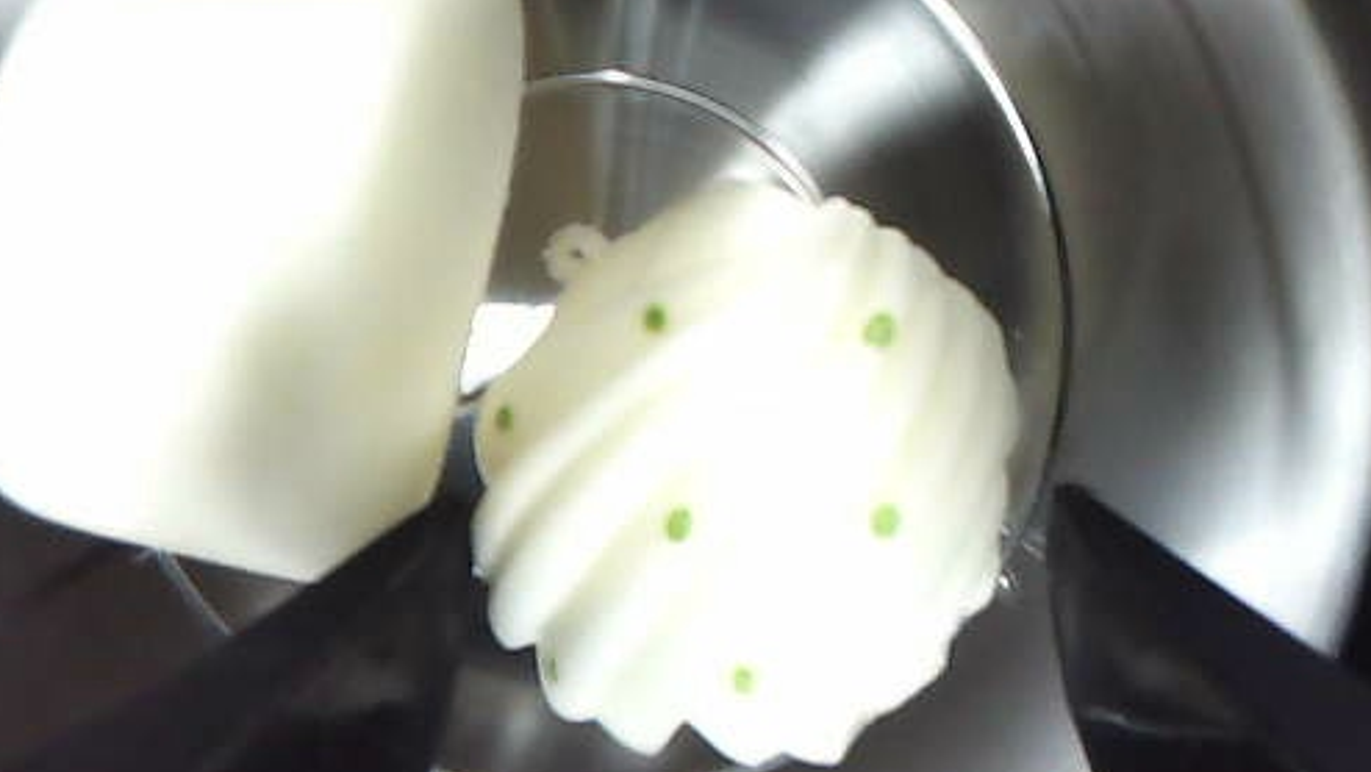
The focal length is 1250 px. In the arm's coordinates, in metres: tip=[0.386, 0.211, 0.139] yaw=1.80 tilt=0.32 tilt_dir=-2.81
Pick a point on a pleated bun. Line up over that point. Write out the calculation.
Pleated bun: at (750, 542)
Spot straight below the gripper: (767, 532)
Gap right in the picture ~ -0.001 m
Gap up in the picture ~ 0.004 m
Picture right, in the arm's axes = (cos(yaw), sin(yaw)) = (cos(1.80), sin(1.80)) = (-0.227, 0.974)
Picture up, in the arm's axes = (-sin(yaw), cos(yaw)) = (-0.974, -0.227)
Move = gap right * picture right + gap up * picture up = -0.001 * (-0.227, 0.974) + 0.004 * (-0.974, -0.227) = (-0.004, -0.002) m
Target = tip + move = (0.386, 0.211) + (-0.004, -0.002) = (0.382, 0.209) m
Distance to move = sqrt((-0.004)**2 + (-0.002)**2) = 0.004 m
Lined up before the move (within 0.02 m)? 0.004 < 0.02, so yes
